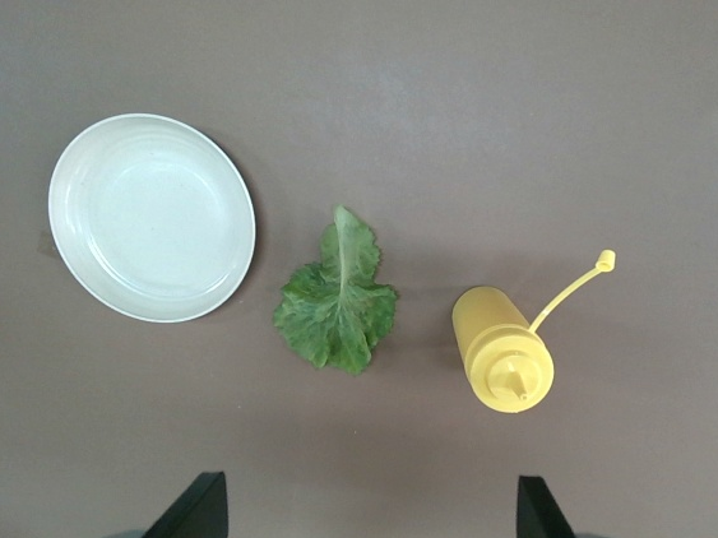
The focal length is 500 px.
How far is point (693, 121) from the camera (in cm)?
46.4
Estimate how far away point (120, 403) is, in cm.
54.6
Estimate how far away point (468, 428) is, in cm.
55.0
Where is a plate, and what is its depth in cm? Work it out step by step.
Pixel: (153, 226)
Edges: (73, 140), (229, 295)
Size in pixels = √((229 − 73)² + (295 − 140)²) = 220 px
True size ≈ 19.9 cm
Depth = focal length × true size ÷ size in pixels = 500 × 19.9 ÷ 220 = 45.2 cm
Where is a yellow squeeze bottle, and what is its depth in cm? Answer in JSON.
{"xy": [506, 360], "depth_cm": 34.8}
